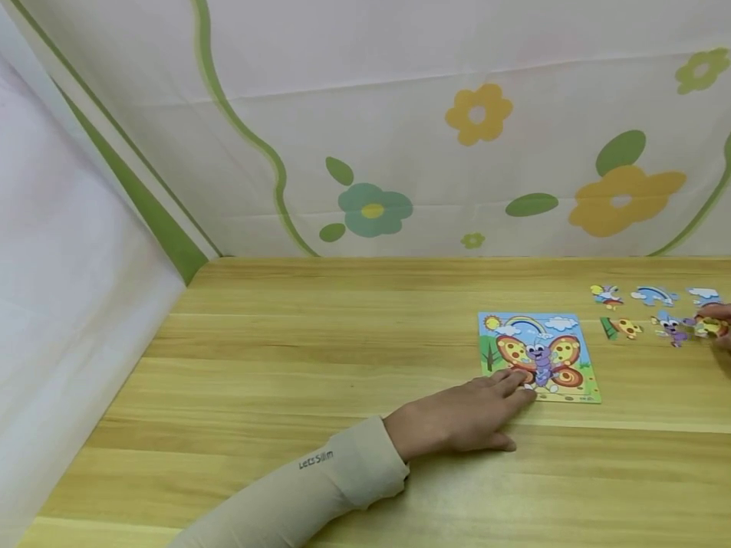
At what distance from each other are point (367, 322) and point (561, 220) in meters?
0.363

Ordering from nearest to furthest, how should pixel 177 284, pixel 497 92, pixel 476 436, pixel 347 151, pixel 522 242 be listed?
pixel 476 436, pixel 497 92, pixel 347 151, pixel 522 242, pixel 177 284

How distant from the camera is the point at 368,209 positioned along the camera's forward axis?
58.5cm

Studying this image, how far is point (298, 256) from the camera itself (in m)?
0.710

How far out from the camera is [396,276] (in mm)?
634

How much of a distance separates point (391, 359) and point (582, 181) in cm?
39.9

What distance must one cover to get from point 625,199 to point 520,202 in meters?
0.152

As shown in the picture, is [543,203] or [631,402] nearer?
[631,402]

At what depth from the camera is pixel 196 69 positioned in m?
0.441

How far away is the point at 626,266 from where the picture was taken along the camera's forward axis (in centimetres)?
56.9

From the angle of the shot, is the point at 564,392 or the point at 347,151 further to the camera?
the point at 347,151

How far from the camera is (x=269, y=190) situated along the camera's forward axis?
1.913ft

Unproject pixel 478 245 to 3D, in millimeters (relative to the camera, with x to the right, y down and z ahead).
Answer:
(203, -56, 618)

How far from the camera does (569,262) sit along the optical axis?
0.594 metres

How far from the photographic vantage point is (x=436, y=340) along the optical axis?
53.0 centimetres

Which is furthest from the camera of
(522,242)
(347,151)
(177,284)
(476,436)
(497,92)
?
(177,284)

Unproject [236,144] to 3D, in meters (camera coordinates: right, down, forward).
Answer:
(-0.178, -0.201, 0.520)

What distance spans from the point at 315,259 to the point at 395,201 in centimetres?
22.0

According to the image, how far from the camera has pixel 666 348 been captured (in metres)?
0.457

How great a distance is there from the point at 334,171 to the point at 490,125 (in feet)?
0.747

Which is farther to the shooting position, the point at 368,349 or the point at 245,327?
the point at 245,327

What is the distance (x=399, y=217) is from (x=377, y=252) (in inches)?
3.90

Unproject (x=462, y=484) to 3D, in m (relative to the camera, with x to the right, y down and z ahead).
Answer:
(0.110, 0.262, 0.390)
